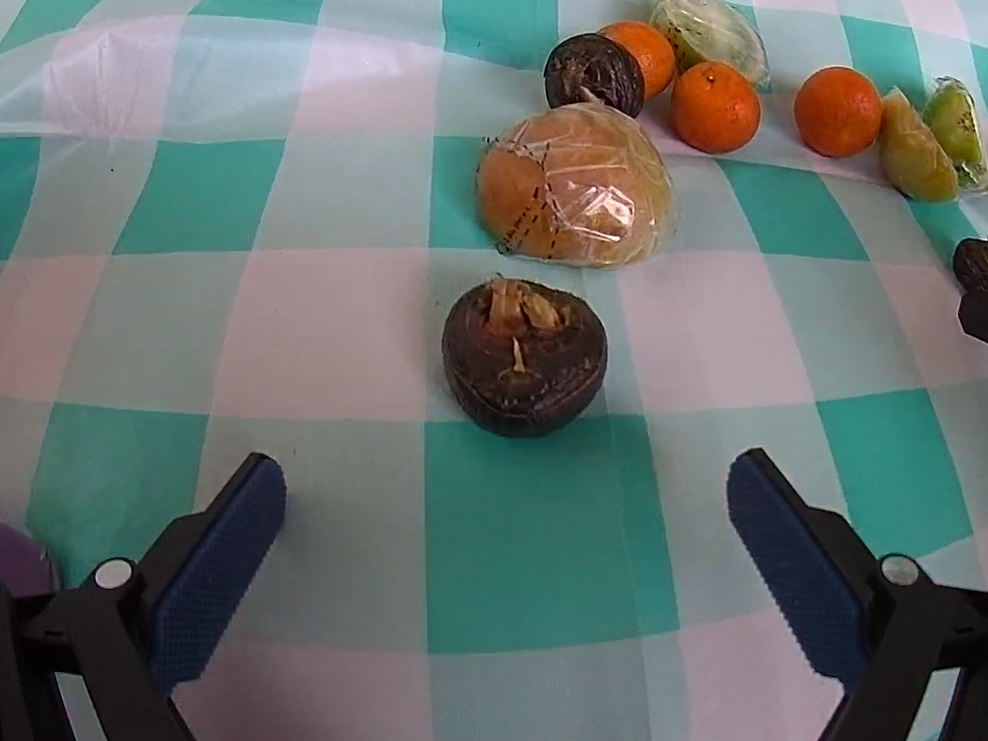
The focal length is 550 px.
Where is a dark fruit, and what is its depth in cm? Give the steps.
Location: (522, 349)
Edges: (442, 335), (601, 385)
Apparent size = √((601 - 442)² + (385 - 335)²) = 167 px
Physical size ≈ 3.9 cm
Depth = focal length × physical size / apparent size = 550 × 3.9 / 167 = 12.8 cm
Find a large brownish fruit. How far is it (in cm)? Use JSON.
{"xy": [571, 185], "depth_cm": 15.0}
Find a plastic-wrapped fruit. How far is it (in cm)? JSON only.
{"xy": [704, 26], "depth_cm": 21.4}
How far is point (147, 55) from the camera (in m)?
0.167
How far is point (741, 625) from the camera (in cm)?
10.6
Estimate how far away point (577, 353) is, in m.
0.123
